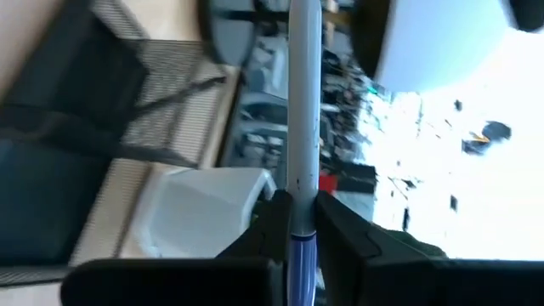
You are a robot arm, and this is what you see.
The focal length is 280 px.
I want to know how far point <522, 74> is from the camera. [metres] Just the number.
3.40
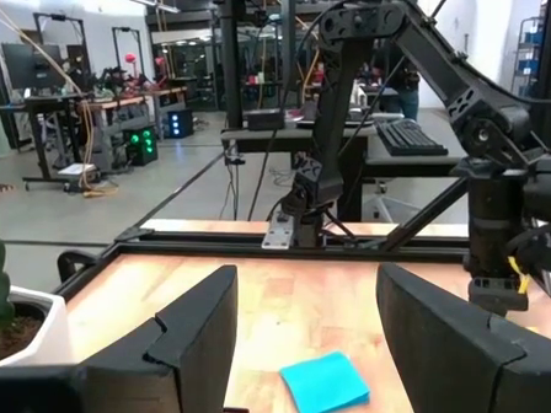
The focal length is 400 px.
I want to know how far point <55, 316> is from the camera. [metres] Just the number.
0.34
